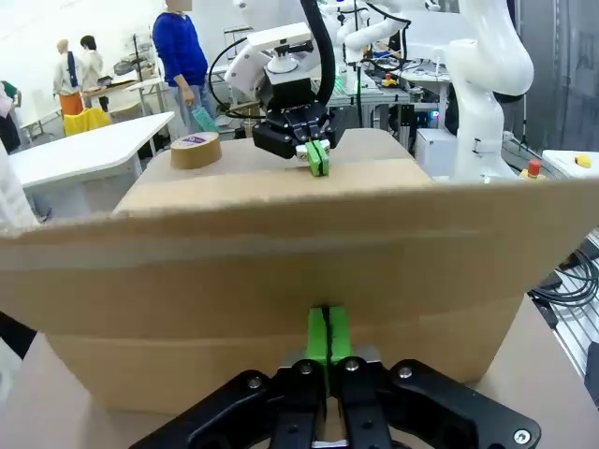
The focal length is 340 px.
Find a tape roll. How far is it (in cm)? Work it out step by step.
Location: (195, 151)
Edge pixels: (171, 155), (220, 146)
Size in pixels = √((220 − 171)² + (155 − 146)²) = 50 px
Physical size ≈ 11.1 cm
Depth = focal length × physical size ÷ size in pixels = 340 × 11.1 ÷ 50 = 75.5 cm
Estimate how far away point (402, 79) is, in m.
2.050
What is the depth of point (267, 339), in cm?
17.5
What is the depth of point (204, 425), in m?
0.084
